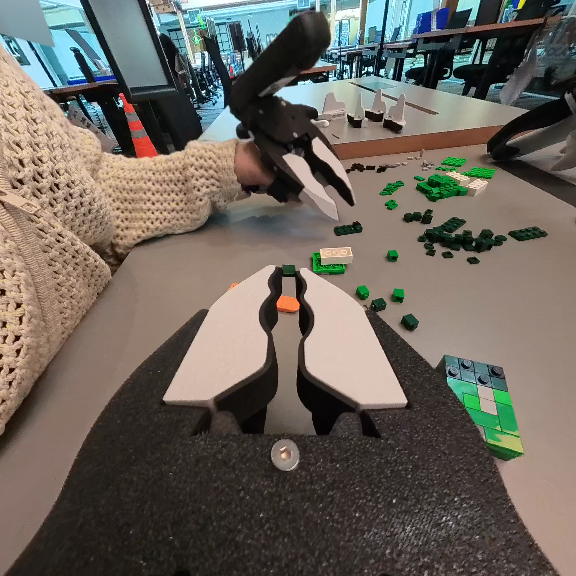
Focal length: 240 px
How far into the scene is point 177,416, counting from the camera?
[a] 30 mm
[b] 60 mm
b

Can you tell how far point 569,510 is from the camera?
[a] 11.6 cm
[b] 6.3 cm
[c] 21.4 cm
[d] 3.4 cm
a

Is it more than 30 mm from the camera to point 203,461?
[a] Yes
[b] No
a

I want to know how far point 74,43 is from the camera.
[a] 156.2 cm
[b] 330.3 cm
b

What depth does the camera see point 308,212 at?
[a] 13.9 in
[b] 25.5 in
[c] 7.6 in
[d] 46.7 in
a

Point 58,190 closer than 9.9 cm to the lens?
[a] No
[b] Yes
a

